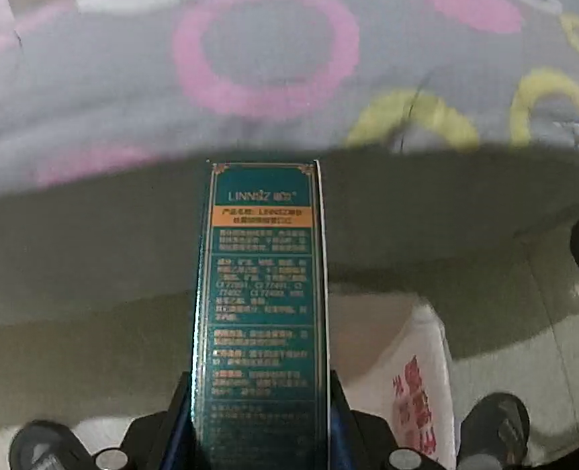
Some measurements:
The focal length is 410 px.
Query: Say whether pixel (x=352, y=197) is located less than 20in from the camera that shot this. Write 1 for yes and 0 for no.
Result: 1
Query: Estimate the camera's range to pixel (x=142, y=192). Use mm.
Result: 199mm
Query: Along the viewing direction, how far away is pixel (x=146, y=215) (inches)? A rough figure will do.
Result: 9in
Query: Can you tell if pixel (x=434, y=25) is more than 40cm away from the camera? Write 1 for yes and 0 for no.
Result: 0
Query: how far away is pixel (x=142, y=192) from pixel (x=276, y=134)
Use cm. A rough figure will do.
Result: 7cm
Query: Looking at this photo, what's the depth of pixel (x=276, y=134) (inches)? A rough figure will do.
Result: 8in
